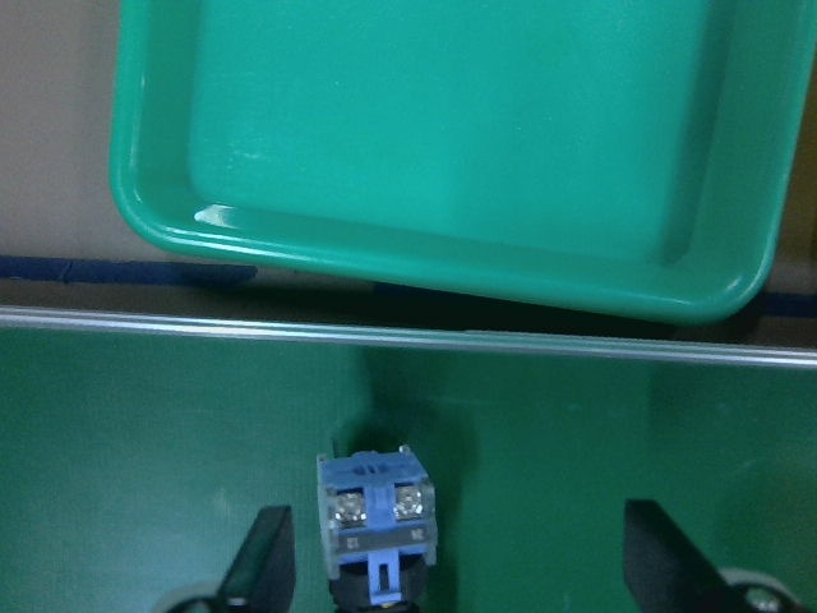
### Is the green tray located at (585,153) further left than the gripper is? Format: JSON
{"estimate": false}

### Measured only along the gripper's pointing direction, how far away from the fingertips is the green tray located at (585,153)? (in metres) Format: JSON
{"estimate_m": 0.094}

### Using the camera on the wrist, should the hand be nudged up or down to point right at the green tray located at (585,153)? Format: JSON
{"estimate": "up"}

